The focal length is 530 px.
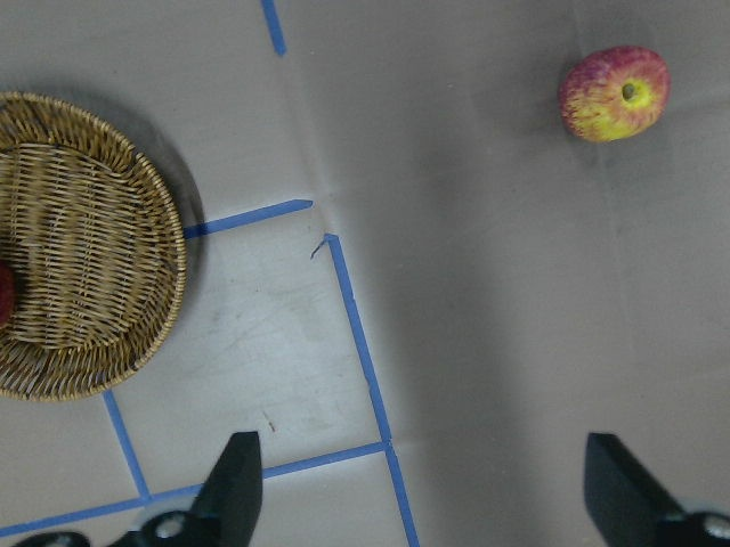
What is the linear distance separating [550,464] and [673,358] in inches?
6.01

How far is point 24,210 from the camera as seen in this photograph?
1.462ft

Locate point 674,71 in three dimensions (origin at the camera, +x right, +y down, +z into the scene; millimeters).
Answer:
(244, -165, 432)

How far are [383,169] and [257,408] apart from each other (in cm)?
24.8

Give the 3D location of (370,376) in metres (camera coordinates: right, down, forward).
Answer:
(-0.004, 0.095, 0.489)

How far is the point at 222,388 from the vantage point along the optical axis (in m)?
0.490

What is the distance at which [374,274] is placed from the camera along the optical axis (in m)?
0.467

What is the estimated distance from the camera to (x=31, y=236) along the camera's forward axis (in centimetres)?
45.0

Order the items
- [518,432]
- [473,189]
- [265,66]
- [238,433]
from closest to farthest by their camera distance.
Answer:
1. [238,433]
2. [265,66]
3. [473,189]
4. [518,432]

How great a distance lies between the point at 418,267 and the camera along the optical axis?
467 mm

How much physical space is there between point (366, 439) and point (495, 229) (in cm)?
22.9

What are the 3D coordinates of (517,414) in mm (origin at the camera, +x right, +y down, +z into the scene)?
(134, 133, 502)

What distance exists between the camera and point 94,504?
0.515 m

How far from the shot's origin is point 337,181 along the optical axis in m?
0.447

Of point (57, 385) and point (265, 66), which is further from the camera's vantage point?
point (57, 385)

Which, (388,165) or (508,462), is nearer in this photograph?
(388,165)

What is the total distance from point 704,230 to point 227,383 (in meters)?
0.447

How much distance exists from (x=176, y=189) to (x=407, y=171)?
19.5 cm

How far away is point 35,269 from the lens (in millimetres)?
457

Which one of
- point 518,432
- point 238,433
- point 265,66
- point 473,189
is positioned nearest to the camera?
point 238,433

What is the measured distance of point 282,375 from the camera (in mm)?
488

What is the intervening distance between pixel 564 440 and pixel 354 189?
31.1 cm
